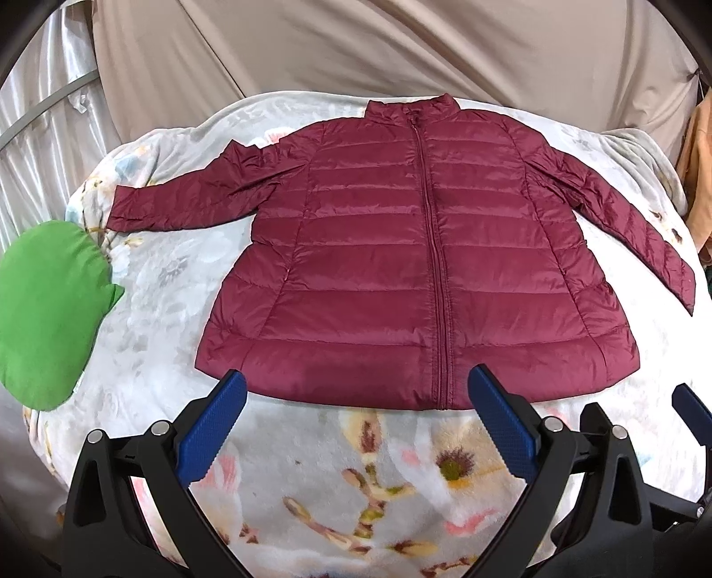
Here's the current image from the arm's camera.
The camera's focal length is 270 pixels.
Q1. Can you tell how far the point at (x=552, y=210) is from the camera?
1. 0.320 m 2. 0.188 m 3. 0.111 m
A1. 1.

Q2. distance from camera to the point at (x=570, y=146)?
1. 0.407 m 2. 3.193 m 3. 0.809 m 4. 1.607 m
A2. 1.

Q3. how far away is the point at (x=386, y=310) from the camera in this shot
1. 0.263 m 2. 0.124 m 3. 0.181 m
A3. 1.

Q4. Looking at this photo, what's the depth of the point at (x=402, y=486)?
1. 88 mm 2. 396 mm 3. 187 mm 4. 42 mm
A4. 3.

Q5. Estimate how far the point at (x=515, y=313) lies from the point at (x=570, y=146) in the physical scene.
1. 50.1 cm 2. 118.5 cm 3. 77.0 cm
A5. 1.

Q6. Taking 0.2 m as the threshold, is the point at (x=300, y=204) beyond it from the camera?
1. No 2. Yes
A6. 2.

